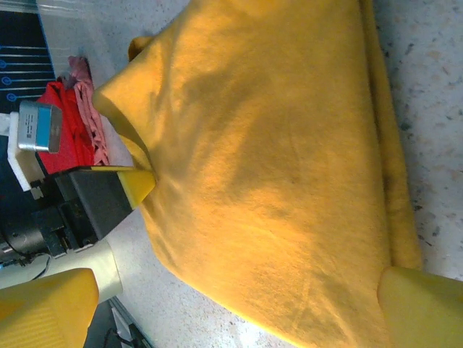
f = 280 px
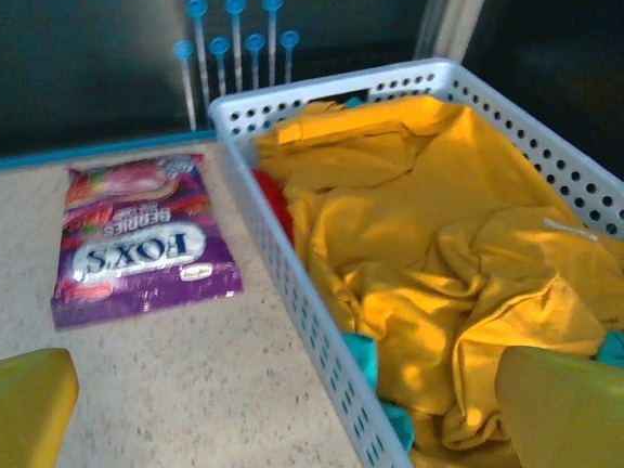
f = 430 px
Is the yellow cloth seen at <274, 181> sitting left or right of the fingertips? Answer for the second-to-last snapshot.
Right
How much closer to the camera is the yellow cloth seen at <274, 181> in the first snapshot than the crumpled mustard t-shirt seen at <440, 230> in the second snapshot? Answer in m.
0.140 m
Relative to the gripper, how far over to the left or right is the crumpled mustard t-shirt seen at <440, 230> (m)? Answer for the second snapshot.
0.105 m right
